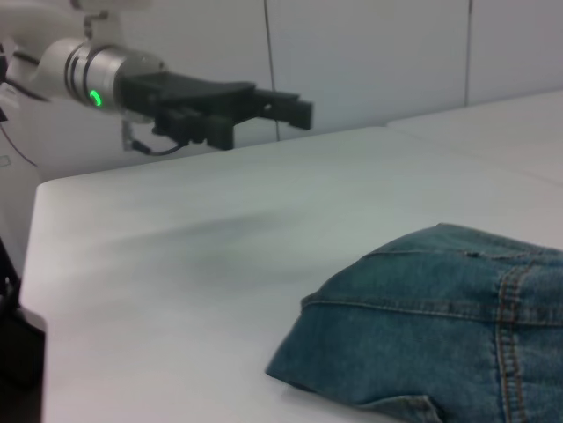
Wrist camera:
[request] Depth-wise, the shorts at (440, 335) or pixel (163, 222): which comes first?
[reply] the shorts at (440, 335)
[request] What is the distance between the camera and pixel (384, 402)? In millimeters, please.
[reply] 311mm
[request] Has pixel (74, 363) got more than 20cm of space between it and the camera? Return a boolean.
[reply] true
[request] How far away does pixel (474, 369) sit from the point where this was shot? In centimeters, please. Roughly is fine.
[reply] 31cm
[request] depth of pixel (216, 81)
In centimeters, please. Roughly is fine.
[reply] 90cm
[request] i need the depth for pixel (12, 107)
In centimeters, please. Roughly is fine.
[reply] 151cm
